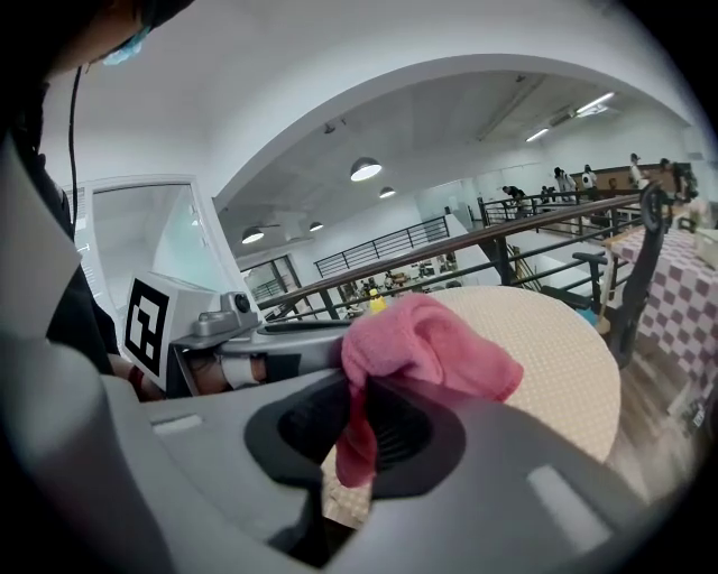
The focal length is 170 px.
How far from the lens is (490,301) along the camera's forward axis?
66.3 cm

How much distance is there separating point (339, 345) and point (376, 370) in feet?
0.095

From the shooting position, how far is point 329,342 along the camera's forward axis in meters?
0.107

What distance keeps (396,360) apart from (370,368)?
0.63 inches

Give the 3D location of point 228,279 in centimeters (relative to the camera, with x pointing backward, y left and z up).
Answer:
(-141.3, 128.2, 6.7)

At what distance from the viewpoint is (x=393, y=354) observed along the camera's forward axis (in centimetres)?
9.1

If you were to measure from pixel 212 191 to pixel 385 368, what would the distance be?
2.264 m

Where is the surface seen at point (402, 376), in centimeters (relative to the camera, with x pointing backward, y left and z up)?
(-9.1, -2.5, -5.3)

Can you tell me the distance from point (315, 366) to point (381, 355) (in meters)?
0.044

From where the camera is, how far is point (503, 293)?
2.192ft

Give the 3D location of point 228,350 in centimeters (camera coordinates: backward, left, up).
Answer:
(-9.6, 9.1, -4.4)

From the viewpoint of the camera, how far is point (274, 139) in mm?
1045

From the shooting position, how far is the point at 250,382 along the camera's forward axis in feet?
0.321

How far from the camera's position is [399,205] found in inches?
258.10

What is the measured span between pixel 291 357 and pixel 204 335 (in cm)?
6.4

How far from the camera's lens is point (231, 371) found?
0.316 feet

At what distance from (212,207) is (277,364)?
208.2cm

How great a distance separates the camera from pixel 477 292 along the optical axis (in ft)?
2.566
